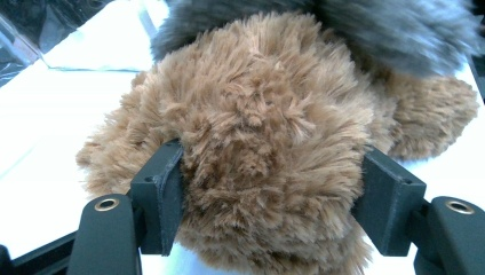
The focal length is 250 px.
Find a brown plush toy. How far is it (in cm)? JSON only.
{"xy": [277, 104], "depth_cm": 7.6}
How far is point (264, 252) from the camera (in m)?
0.08
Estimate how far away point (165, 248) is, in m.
0.07
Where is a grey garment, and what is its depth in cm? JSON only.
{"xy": [416, 34], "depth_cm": 8.3}
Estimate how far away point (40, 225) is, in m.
0.20
